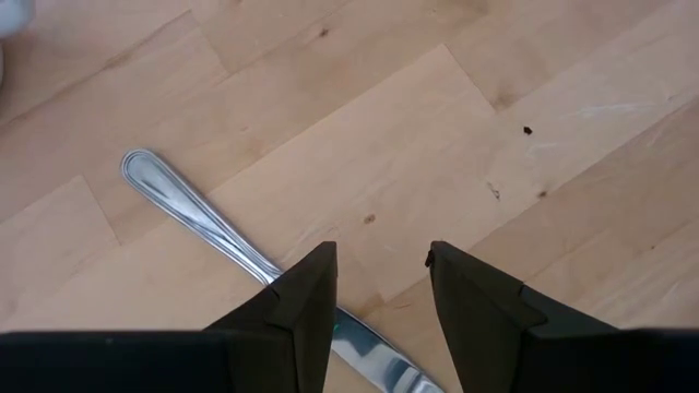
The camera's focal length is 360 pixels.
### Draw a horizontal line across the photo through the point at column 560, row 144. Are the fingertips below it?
yes

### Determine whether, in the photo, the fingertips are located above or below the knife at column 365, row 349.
above

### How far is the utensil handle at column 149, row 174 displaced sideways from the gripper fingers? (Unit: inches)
left by 4.5 inches

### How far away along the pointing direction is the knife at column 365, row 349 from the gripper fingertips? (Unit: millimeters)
about 35 millimeters

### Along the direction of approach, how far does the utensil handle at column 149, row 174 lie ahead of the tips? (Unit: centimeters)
about 7.7 centimeters

